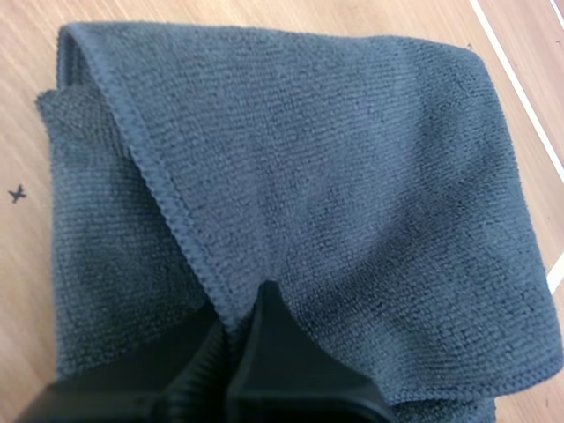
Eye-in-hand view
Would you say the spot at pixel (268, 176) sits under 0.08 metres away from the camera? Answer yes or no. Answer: no
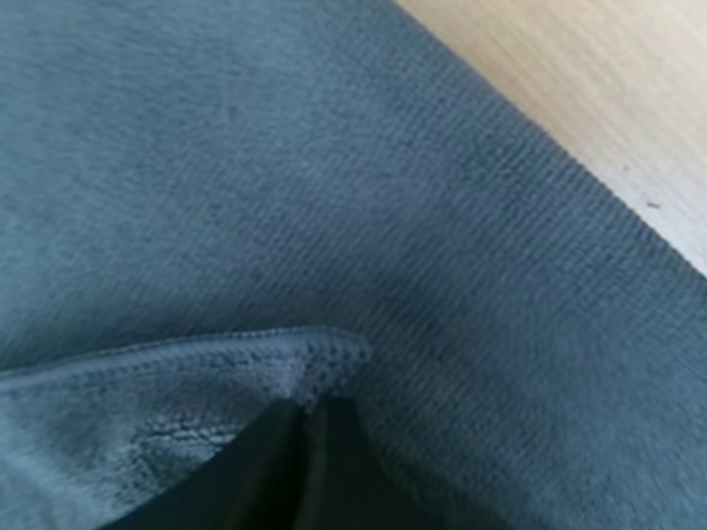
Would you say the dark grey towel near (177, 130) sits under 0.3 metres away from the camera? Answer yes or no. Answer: yes
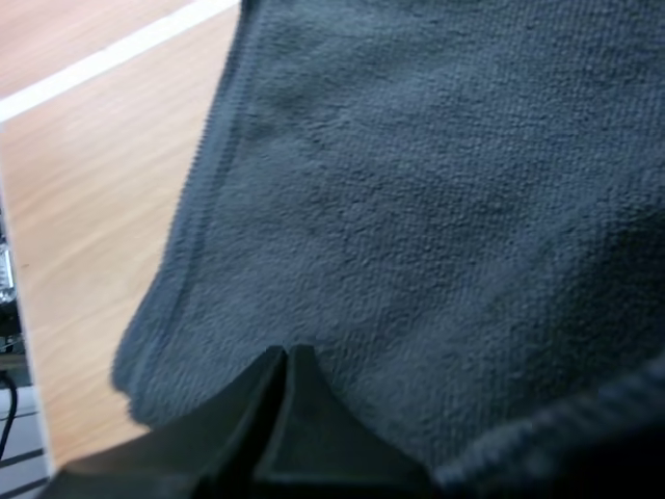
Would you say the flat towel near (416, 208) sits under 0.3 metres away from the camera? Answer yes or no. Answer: yes
